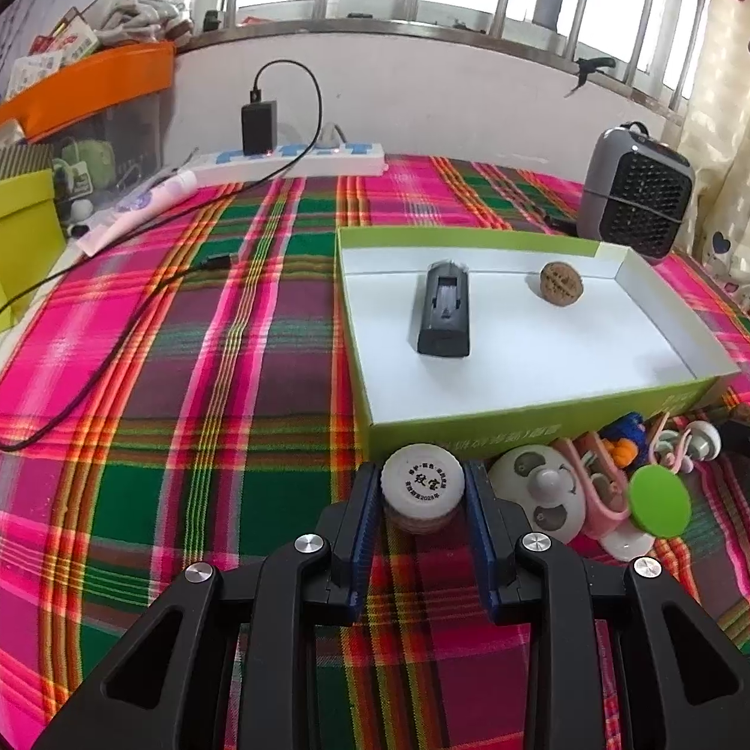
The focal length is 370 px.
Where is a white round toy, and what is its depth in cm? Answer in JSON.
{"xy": [540, 492], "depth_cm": 12.6}
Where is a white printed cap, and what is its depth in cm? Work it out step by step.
Location: (423, 486)
Endpoints: (392, 517), (449, 451)
Size in pixels = √((449 − 392)² + (517 − 451)²) = 87 px
Physical size ≈ 2.8 cm
Distance from the camera = focal length × physical size / size in pixels = 370 × 2.8 / 87 = 11.9 cm
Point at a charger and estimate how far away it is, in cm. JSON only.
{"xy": [260, 128], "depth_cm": 32.6}
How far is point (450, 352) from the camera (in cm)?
19.0
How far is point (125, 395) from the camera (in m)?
0.149
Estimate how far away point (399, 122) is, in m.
0.486
